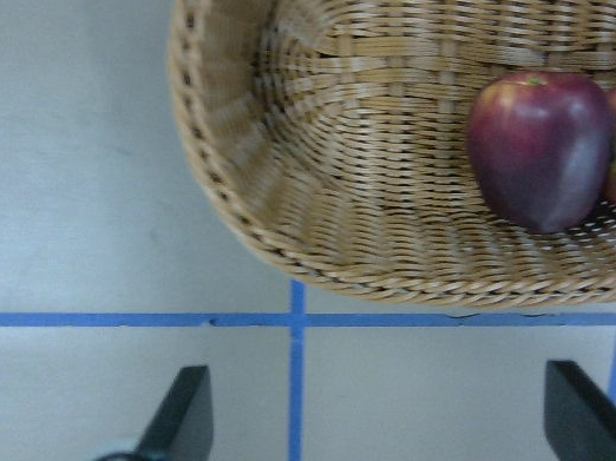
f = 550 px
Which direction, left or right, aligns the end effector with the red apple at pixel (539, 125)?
For the red apple at pixel (539, 125), it's right.

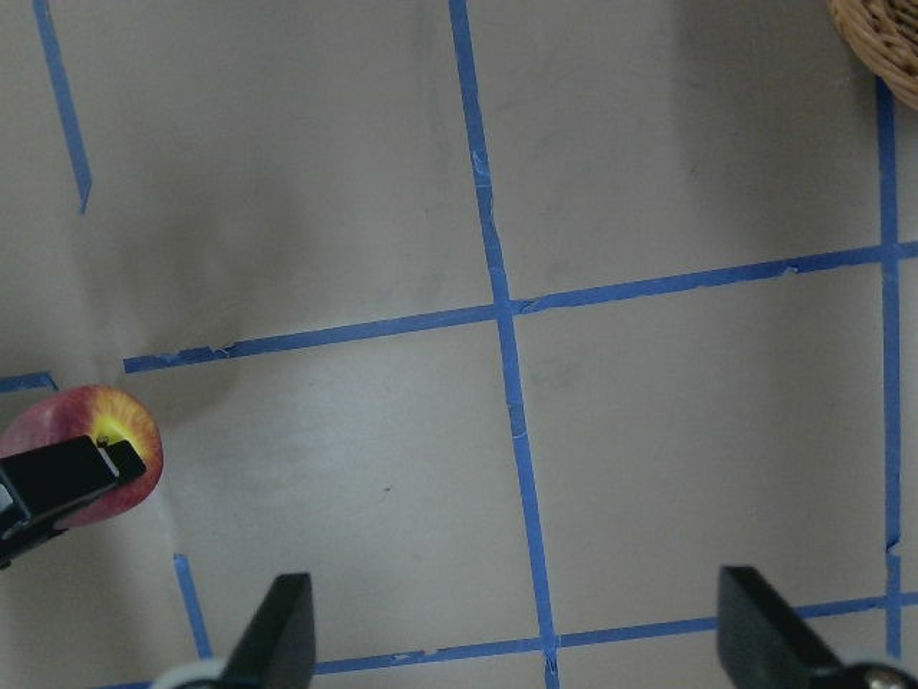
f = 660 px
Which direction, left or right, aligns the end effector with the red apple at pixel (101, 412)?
For the red apple at pixel (101, 412), it's left.

